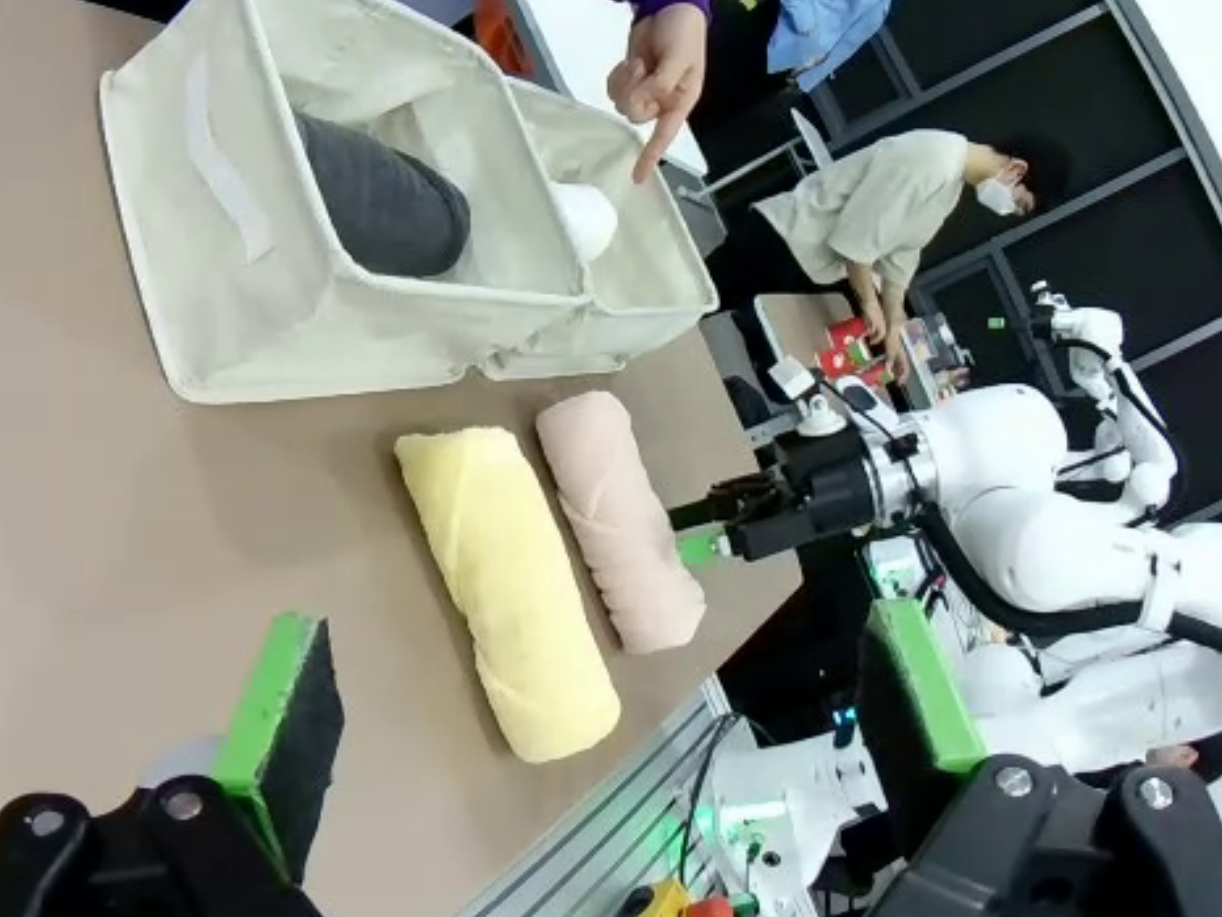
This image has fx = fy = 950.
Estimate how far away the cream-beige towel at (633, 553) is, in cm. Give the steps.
Physical size ≈ 21.6 cm
Opposite edges: (569, 397), (673, 647)
Size in the image = √((673 - 569)² + (647 - 397)²) = 271 px
Distance from the camera = focal length × physical size / size in the image = 950 × 21.6 / 271 = 75.7 cm
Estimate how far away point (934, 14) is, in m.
3.854
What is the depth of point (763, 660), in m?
2.198
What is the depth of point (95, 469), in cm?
41.4
